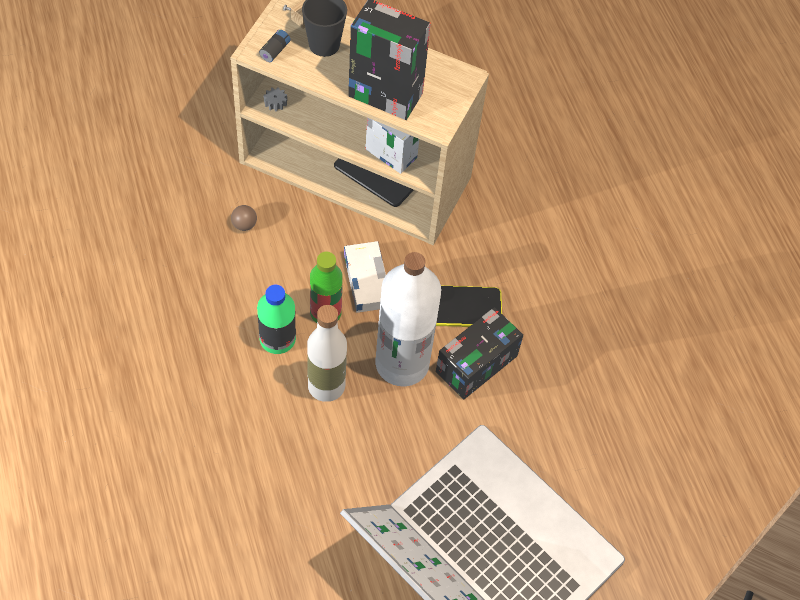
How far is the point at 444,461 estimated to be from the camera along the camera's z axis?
6.672 ft

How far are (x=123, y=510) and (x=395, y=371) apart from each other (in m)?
0.466

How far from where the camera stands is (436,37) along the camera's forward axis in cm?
248.2

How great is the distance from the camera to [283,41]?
2064mm

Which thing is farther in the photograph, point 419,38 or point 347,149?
point 347,149

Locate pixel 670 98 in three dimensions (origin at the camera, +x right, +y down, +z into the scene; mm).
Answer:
(503, -374, 2438)

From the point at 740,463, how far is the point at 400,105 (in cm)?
77.5

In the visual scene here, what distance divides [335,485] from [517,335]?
37.1 centimetres

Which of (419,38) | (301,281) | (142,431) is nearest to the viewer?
(419,38)

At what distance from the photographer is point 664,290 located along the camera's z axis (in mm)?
2227

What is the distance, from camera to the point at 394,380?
209.5cm

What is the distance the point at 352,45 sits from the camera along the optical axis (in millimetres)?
1936

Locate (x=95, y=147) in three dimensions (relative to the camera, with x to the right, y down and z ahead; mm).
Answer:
(-536, -268, 2311)

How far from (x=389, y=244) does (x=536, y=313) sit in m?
0.277

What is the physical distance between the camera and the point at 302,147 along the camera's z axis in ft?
7.622

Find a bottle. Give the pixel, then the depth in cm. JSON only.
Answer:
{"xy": [276, 320], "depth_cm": 203.5}

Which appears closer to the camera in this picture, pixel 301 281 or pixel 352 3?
pixel 301 281

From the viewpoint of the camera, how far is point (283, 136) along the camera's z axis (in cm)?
233.3
